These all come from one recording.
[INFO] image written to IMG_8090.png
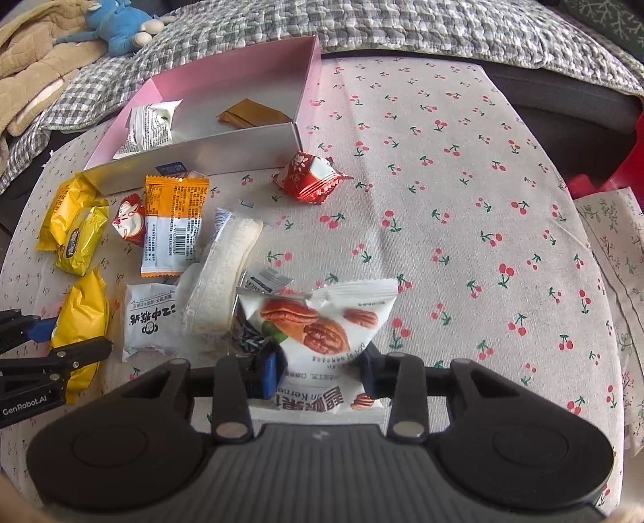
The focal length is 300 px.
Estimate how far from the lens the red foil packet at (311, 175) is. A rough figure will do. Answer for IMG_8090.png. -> 19 cm
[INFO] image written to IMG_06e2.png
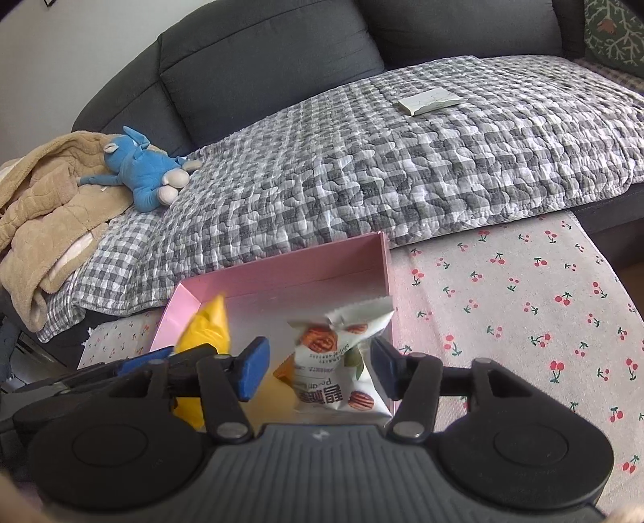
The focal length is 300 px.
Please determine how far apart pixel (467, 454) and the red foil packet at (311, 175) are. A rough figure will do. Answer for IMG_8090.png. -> 18 cm
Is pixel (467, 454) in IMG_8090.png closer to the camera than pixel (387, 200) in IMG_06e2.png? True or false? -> true
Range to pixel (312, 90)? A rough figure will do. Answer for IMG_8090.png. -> 26 cm
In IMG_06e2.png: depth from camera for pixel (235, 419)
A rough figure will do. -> 6 cm
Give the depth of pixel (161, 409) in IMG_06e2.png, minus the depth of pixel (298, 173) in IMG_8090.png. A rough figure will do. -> -14 cm
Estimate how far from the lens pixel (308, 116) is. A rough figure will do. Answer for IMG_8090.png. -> 25 cm
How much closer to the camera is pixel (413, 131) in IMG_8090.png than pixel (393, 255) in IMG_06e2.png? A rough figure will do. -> 6 cm
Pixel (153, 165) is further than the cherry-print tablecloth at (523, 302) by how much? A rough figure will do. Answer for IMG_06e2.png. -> 39 cm
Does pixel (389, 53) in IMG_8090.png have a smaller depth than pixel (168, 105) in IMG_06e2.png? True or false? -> true
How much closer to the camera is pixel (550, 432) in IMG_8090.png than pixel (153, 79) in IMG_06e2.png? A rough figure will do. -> 62 cm
